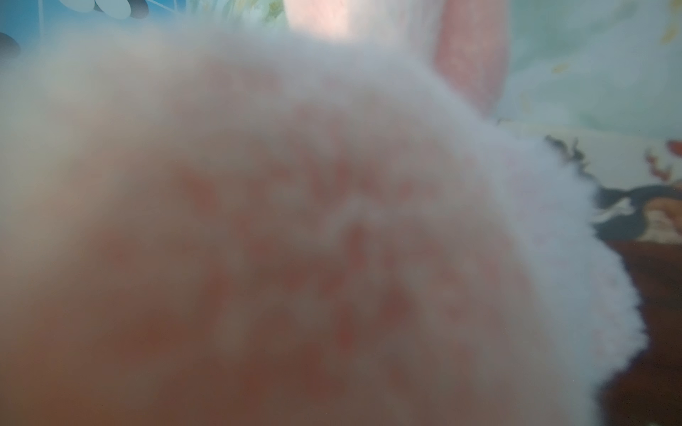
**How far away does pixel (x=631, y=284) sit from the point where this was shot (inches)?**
2.9 in

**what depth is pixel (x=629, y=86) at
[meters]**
0.072 m

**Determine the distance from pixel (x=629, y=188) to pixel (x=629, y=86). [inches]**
1.1 in

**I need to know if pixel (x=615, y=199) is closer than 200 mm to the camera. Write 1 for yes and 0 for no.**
1

